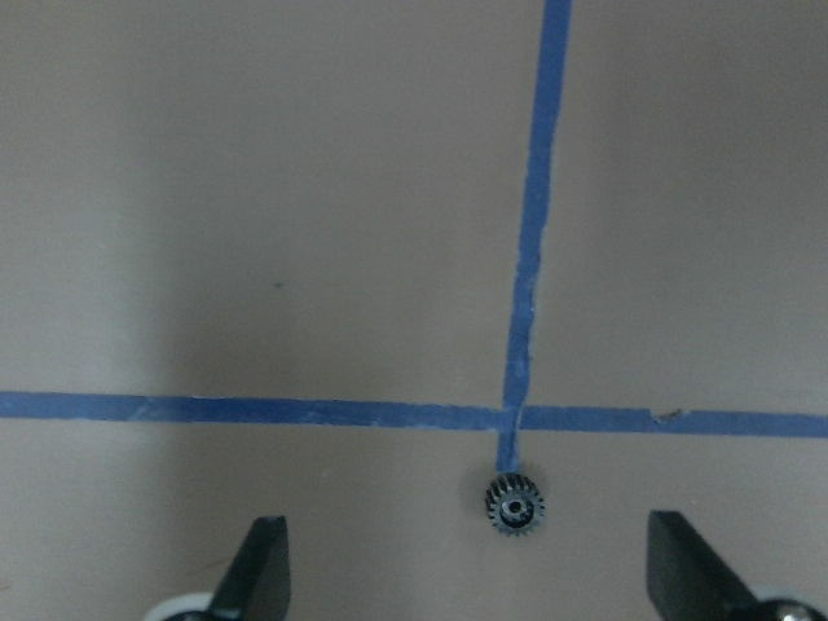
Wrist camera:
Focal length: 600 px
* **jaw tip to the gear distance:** 0.082 m
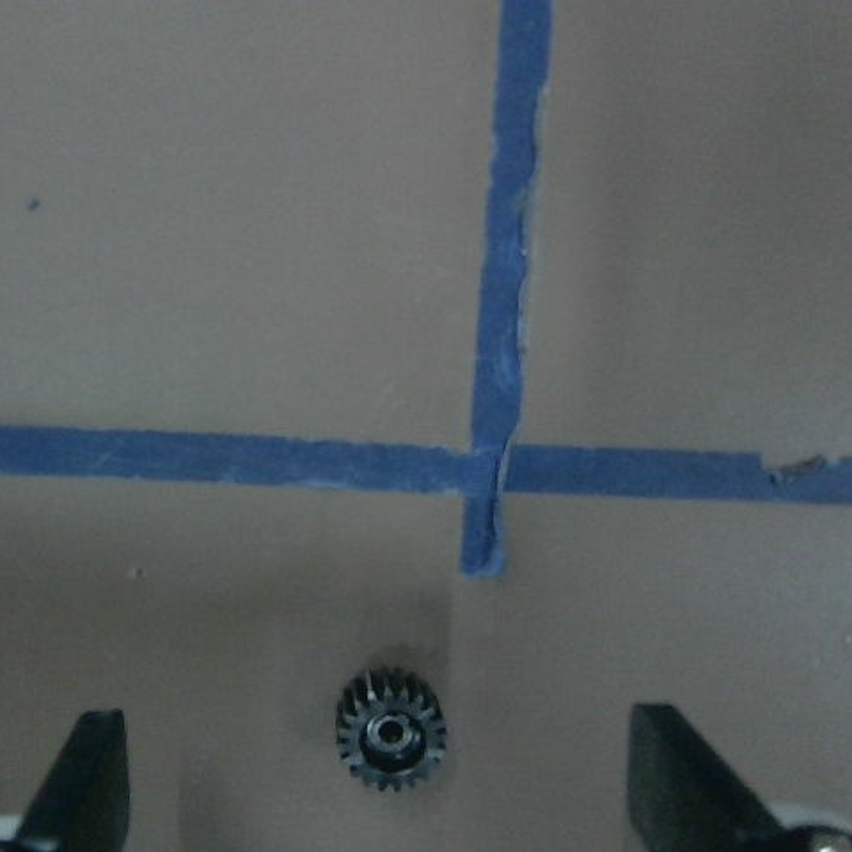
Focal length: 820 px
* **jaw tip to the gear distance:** 0.007 m
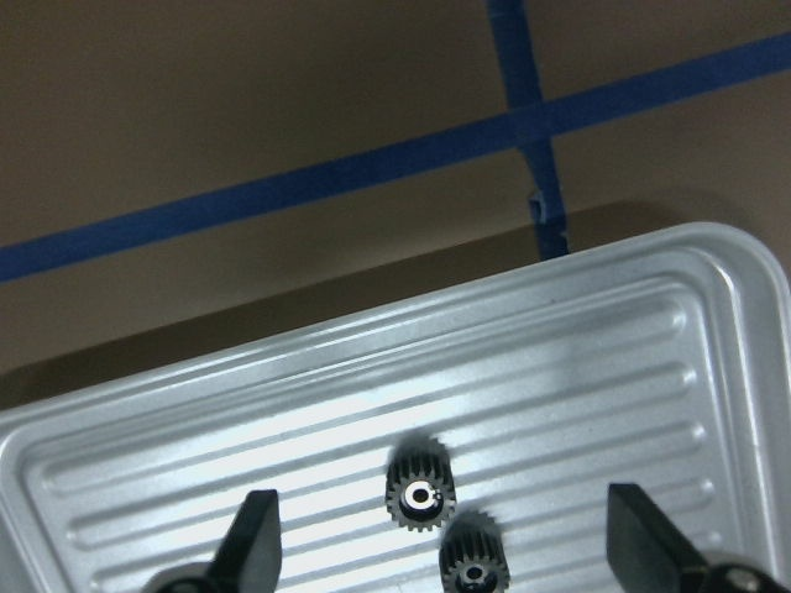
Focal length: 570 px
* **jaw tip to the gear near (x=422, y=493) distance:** 0.019 m
